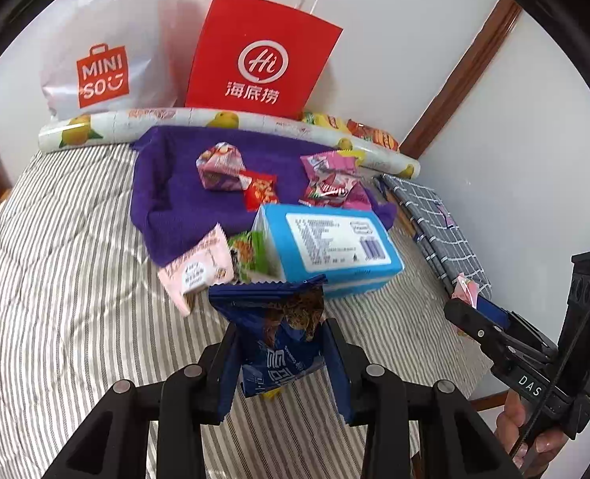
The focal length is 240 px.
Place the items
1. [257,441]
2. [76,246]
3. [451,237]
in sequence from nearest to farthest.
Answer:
[257,441]
[76,246]
[451,237]

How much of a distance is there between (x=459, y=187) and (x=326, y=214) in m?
0.609

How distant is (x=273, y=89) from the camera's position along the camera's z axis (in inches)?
15.11

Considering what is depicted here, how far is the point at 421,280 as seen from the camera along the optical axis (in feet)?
1.195

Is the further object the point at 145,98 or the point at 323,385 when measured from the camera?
the point at 145,98

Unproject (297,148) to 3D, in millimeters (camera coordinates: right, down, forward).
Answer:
(7, -168, 425)

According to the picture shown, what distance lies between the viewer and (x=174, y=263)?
201 mm

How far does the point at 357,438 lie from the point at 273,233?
21.2 centimetres

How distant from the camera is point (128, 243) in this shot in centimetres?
21.0

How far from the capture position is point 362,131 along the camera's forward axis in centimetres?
59.4

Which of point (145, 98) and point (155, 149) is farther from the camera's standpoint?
point (145, 98)

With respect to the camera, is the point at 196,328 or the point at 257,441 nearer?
the point at 257,441

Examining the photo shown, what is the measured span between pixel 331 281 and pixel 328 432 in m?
0.142

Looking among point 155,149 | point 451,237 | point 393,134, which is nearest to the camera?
point 155,149

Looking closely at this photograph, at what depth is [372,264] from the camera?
9.43 inches

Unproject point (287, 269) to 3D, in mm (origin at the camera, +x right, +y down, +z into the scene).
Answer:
(-6, 24, 194)

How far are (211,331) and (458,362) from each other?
0.362 meters

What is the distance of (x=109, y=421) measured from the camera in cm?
4.0

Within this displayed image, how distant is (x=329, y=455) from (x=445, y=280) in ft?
1.123

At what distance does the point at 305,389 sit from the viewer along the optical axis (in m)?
0.187

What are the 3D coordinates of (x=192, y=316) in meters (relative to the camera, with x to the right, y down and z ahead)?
(-0.090, 0.066, 0.192)

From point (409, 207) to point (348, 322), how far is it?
0.288m

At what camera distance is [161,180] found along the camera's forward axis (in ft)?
0.850
